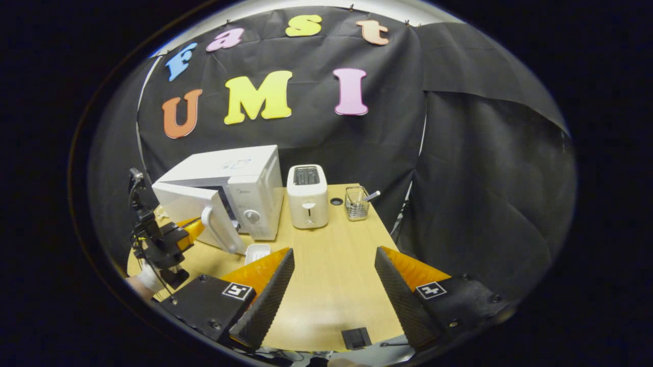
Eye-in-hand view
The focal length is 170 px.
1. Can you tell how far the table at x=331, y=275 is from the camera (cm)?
37.0cm.
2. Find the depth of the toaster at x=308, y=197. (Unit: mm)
467mm.
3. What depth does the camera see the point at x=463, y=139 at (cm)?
55.2cm.
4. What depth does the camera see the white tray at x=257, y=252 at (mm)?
406mm.
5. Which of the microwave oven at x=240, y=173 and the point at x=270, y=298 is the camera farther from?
The microwave oven at x=240, y=173.
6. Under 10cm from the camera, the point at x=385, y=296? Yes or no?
No.
